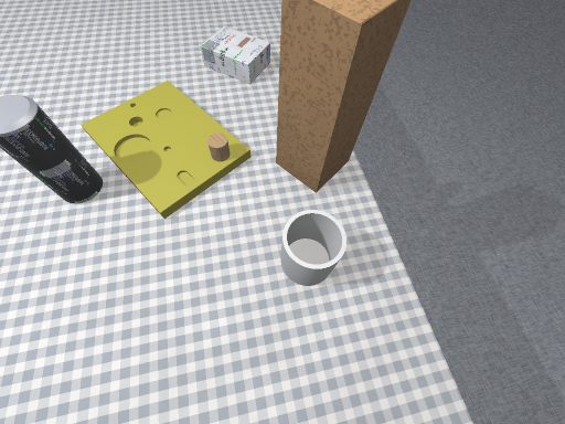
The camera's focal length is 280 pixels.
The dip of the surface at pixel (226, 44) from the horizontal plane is 0°.
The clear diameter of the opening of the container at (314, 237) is 6cm.
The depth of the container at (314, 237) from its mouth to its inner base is 7cm.
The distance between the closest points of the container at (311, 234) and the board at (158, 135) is 14cm.
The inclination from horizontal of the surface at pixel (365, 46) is 90°.
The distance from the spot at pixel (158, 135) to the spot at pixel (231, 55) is 19cm.
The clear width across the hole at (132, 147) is 5cm.
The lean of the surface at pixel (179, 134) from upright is 90°.
